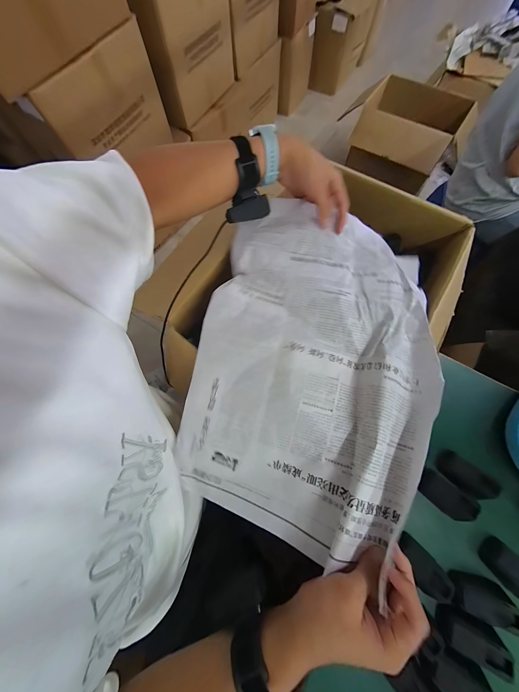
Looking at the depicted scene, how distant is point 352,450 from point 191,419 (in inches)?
9.55

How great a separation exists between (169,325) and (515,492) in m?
0.629

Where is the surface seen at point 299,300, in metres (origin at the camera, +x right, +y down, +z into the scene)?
(0.066, -0.074, 0.362)

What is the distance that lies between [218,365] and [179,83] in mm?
1393

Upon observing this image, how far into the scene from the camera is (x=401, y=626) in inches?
8.31

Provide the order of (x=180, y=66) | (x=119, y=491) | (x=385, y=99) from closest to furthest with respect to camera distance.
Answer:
(x=119, y=491)
(x=180, y=66)
(x=385, y=99)

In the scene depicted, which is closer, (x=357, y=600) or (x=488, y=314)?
(x=357, y=600)

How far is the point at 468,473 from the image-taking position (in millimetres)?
344

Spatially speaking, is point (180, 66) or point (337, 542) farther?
point (180, 66)

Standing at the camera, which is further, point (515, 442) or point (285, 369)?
point (515, 442)

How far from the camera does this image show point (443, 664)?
0.286 metres

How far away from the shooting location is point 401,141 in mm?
1134

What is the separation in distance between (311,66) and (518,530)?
2833 millimetres

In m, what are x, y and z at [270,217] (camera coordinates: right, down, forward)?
(0.020, -0.229, 0.395)

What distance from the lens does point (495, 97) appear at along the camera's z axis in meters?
0.664

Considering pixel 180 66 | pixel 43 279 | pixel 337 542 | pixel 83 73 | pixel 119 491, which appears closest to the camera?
pixel 43 279

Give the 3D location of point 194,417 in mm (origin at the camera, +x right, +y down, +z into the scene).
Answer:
(-102, 111, 347)

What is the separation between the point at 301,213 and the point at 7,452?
1.498 feet

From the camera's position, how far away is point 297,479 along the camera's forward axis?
1.045 feet

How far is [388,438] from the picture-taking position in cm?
29.3

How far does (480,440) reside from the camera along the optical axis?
1.303ft

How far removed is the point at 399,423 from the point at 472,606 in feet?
0.872

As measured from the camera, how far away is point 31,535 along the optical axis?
15.4cm
